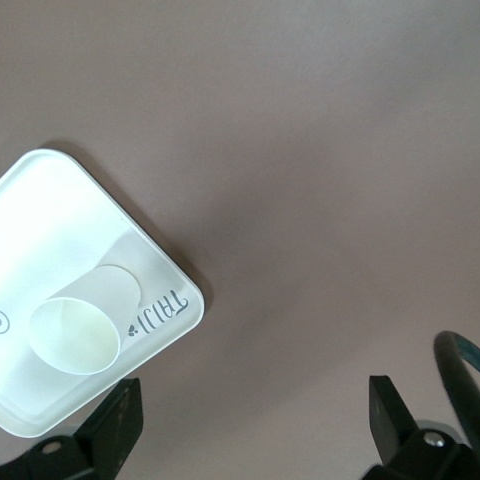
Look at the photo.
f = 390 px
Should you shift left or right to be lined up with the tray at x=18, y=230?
left

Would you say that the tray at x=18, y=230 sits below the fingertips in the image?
no

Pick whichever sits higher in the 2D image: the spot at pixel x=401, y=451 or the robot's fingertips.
the robot's fingertips

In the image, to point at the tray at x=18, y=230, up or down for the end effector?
up

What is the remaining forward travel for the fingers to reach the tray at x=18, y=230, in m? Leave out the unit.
0.213

